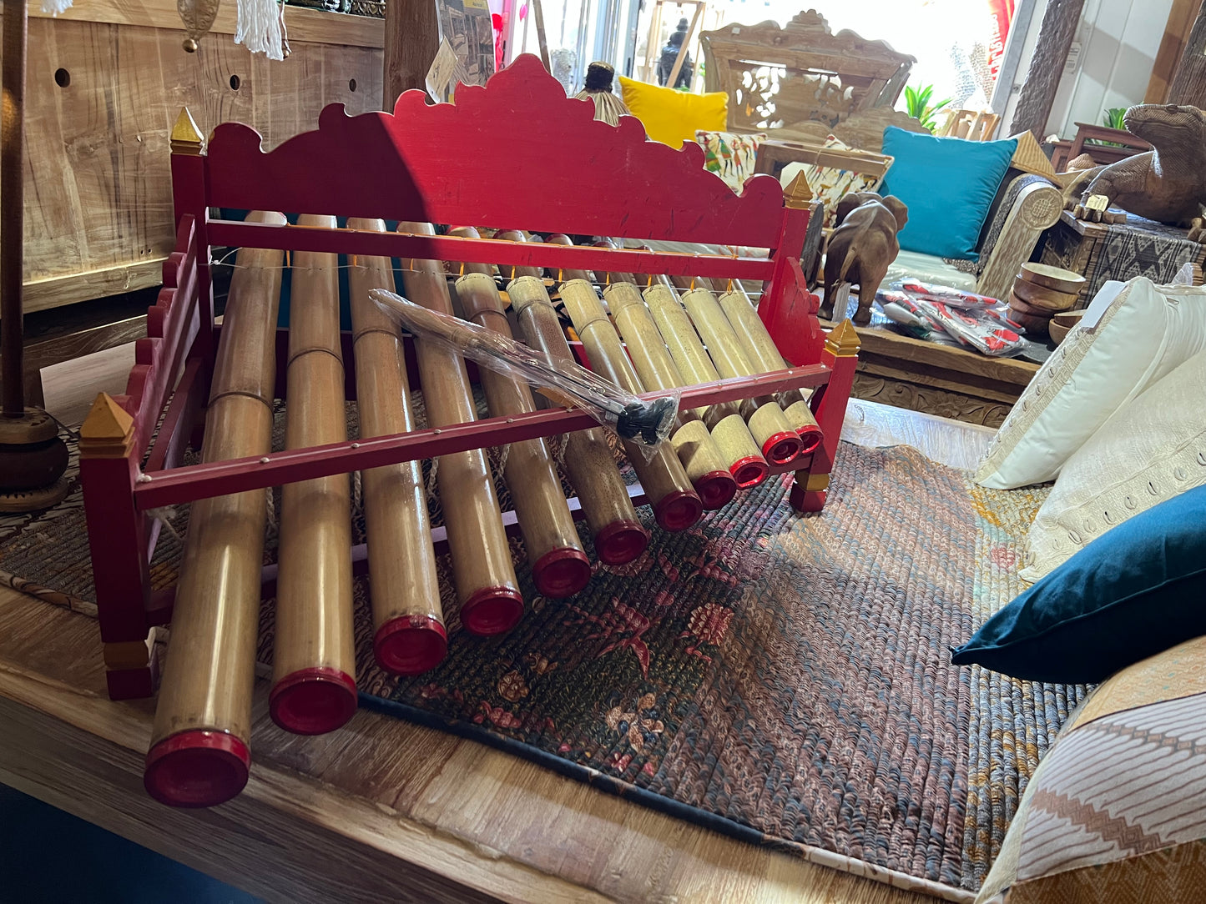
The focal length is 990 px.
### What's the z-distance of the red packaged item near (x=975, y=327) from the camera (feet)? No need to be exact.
7 feet

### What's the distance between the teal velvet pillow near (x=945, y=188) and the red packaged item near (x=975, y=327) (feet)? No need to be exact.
3 feet

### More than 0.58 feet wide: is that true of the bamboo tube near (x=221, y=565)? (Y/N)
N

